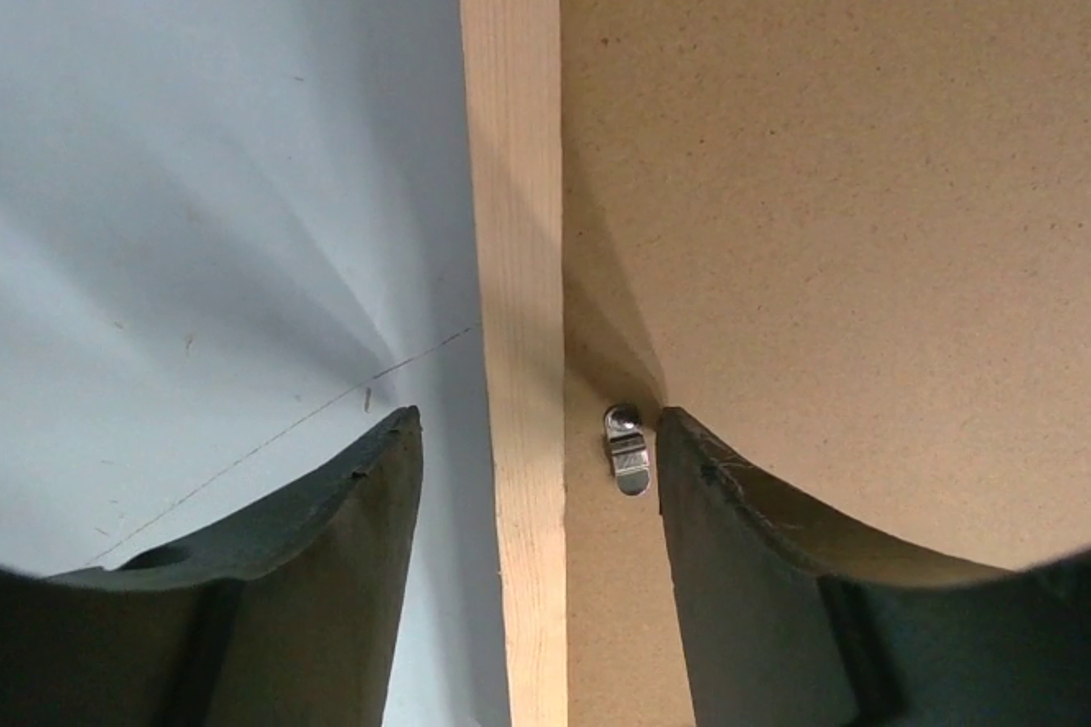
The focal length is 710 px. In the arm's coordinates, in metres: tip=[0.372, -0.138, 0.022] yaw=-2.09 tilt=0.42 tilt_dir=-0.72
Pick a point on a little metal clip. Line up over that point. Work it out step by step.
Little metal clip: pixel (629, 455)
Where the gripper would land: (537, 424)
Error right in the picture ≈ 0.020 m
Error up in the picture ≈ -0.011 m
Picture right, in the arm's axes = (cos(yaw), sin(yaw)) = (cos(-2.09), sin(-2.09)) = (-0.496, -0.868)
Picture up, in the arm's axes = (-sin(yaw), cos(yaw)) = (0.868, -0.496)
Move = error right × picture right + error up × picture up = 0.020 × (-0.496, -0.868) + (-0.011) × (0.868, -0.496) = (-0.019, -0.012) m
New position = tip + move = (0.372, -0.138) + (-0.019, -0.012) = (0.353, -0.150) m
Length of the move = √((-0.019)² + (-0.012)²) = 0.022 m
Already lined up (within 0.02 m)? 0.022 ≥ 0.02, so no
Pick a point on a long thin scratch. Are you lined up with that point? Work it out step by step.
Long thin scratch: pixel (470, 329)
Where the gripper would land: (537, 424)
Error right in the picture ≈ -0.014 m
Error up in the picture ≈ 0.018 m
Picture right, in the arm's axes = (cos(yaw), sin(yaw)) = (cos(-2.09), sin(-2.09)) = (-0.496, -0.868)
Picture up, in the arm's axes = (-sin(yaw), cos(yaw)) = (0.868, -0.496)
Move = error right × picture right + error up × picture up = -0.014 × (-0.496, -0.868) + 0.018 × (0.868, -0.496) = (0.023, 0.003) m
New position = tip + move = (0.372, -0.138) + (0.023, 0.003) = (0.395, -0.135) m
Length of the move = √(0.023² + 0.003²) = 0.023 m
Lined up (within 0.02 m)? 0.023 ≥ 0.02, so no
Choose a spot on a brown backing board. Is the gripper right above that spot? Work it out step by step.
Brown backing board: pixel (899, 135)
Where the gripper would land: (537, 424)
Error right in the picture ≈ 0.067 m
Error up in the picture ≈ 0.059 m
Picture right, in the arm's axes = (cos(yaw), sin(yaw)) = (cos(-2.09), sin(-2.09)) = (-0.496, -0.868)
Picture up, in the arm's axes = (-sin(yaw), cos(yaw)) = (0.868, -0.496)
Move = error right × picture right + error up × picture up = 0.067 × (-0.496, -0.868) + 0.059 × (0.868, -0.496) = (0.018, -0.087) m
New position = tip + move = (0.372, -0.138) + (0.018, -0.087) = (0.390, -0.225) m
Length of the move = √(0.018² + (-0.087)²) = 0.089 m
Lined up (within 0.02 m)? 0.089 ≥ 0.02, so no
